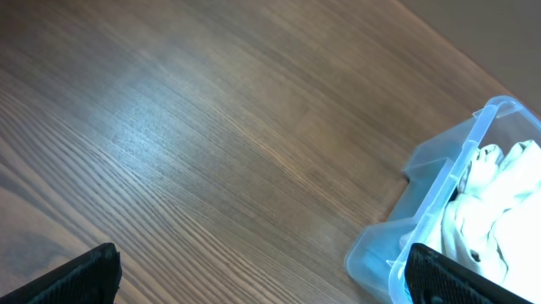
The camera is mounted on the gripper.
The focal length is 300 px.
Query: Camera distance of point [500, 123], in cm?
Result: Point [500, 123] sits about 35.8 cm away.
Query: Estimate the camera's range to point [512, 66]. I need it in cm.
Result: It's about 50.3 cm away.
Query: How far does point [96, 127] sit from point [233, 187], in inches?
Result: Best guess: 7.3 in.
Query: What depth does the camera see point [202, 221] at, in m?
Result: Close to 0.363 m.
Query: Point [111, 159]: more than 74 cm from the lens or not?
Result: no
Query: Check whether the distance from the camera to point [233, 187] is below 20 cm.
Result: no
